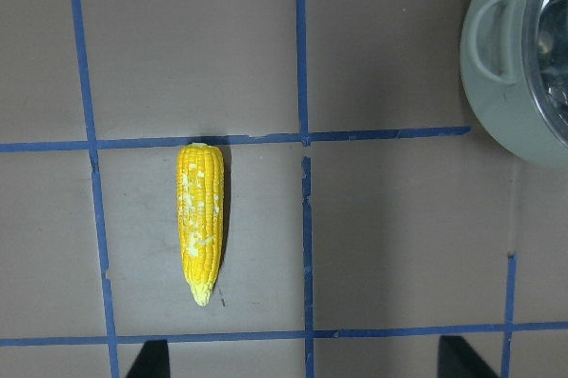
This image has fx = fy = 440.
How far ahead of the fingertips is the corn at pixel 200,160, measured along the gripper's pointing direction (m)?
0.298 m from the fingertips.
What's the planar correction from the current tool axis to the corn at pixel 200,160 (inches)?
It's 3.2 in left and 2.1 in up.
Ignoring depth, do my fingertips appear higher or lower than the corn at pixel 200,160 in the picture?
In the picture, the fingertips appear lower than the corn at pixel 200,160.
